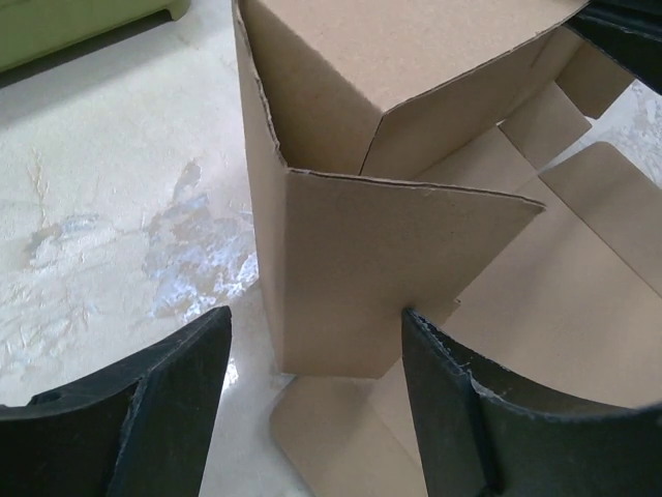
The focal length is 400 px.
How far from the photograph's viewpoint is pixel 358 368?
220mm

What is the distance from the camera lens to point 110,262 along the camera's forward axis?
0.802 feet

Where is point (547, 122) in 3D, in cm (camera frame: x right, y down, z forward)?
(18.8, -11.6, 35.8)

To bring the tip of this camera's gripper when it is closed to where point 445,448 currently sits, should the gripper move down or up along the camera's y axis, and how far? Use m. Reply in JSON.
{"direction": "down", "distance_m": 0.021}

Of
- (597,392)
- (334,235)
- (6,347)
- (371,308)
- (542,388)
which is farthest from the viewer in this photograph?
(597,392)

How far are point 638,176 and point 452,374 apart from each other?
1.416 feet

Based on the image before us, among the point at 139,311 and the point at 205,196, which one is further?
the point at 205,196

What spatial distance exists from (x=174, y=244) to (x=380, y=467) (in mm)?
183

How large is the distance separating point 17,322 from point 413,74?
0.24 meters

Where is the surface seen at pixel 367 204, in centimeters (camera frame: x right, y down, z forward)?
(0.7, -1.1, 9.4)

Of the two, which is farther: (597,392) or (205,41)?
(205,41)

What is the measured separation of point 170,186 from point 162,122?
0.191ft

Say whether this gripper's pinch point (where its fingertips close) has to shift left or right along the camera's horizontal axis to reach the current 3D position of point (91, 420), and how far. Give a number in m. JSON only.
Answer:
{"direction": "left", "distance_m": 0.031}

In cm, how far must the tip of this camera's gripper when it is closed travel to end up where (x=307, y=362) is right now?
7.0

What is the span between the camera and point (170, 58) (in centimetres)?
33.0

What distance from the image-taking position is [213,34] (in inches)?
13.94

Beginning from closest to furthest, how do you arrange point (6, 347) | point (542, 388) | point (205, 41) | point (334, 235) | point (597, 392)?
point (542, 388), point (334, 235), point (6, 347), point (597, 392), point (205, 41)

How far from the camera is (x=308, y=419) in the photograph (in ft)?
0.75

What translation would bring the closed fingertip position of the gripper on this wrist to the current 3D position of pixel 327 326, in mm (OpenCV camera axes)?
(4, 6, 16)

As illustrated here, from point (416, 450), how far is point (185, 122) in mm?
277

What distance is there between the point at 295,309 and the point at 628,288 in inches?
12.37

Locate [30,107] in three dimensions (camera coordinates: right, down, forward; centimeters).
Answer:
(-21.5, -10.1, 27.9)

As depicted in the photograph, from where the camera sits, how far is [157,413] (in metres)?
0.09

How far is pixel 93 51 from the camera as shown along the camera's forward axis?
0.32 metres

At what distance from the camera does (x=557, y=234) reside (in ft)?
1.11

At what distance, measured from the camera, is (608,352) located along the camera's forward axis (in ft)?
0.97
